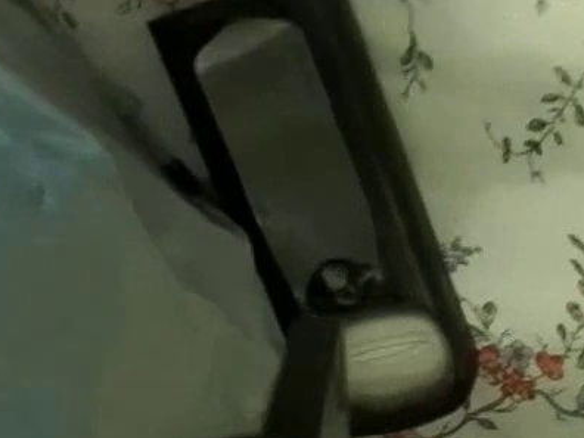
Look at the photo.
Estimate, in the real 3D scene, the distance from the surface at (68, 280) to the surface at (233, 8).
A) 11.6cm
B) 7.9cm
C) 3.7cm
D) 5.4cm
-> A)
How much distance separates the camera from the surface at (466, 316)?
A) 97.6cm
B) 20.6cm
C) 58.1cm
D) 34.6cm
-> D)
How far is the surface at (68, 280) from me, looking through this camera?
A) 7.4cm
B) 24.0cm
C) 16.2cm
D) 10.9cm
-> B)
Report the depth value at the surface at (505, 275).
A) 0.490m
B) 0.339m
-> B)
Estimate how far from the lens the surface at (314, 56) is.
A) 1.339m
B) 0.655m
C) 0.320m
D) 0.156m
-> C)
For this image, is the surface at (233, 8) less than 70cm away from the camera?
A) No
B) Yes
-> B)
